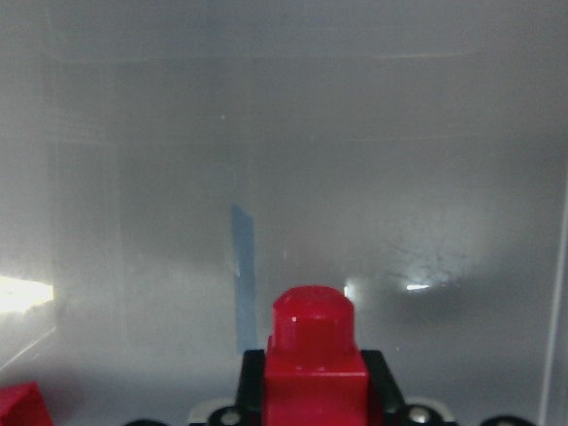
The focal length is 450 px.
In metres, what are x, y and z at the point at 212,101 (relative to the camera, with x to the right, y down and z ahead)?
(-0.032, -0.049, 0.198)

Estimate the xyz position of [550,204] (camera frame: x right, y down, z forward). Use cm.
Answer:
(11.9, -0.4, 20.0)

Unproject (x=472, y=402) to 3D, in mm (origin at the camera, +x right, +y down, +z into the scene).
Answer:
(91, 92, 217)

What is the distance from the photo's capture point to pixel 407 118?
197 millimetres

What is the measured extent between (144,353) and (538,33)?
0.753 feet

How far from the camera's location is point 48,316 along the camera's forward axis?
218mm

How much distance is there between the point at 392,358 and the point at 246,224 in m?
0.095

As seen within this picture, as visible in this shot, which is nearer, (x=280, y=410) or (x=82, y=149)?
(x=280, y=410)

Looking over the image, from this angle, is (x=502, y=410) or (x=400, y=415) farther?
(x=502, y=410)

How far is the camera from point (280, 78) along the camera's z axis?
19.6 centimetres

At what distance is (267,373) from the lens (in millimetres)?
136

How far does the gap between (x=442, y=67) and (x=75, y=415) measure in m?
0.241

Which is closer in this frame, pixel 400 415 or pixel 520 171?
pixel 400 415

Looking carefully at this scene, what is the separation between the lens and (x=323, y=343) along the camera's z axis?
138 mm

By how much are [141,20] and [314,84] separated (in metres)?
0.080

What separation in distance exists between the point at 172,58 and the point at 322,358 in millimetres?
140

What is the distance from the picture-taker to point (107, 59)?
19.7 cm

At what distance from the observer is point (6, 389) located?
21.7 cm

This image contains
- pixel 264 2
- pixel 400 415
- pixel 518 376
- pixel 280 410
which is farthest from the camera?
pixel 518 376

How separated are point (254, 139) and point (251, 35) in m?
0.044

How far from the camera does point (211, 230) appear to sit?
0.208m

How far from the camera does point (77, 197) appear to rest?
0.681ft

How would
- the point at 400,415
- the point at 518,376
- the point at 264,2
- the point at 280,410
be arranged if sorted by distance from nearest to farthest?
1. the point at 400,415
2. the point at 280,410
3. the point at 264,2
4. the point at 518,376
